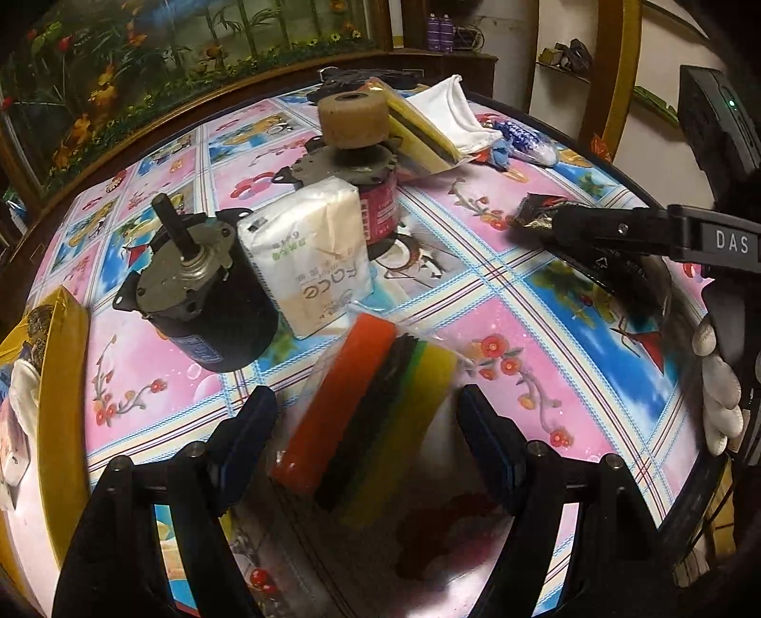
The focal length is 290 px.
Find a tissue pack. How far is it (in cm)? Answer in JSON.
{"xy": [313, 256], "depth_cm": 11.2}
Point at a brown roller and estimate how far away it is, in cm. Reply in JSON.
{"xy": [352, 120], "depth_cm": 10.7}
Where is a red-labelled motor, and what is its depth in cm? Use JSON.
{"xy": [376, 209], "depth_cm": 14.1}
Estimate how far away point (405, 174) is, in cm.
19.1
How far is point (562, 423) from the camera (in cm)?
10.6
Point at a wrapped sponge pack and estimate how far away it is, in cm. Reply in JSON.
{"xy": [376, 403], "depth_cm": 10.6}
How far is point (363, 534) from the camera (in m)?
0.091
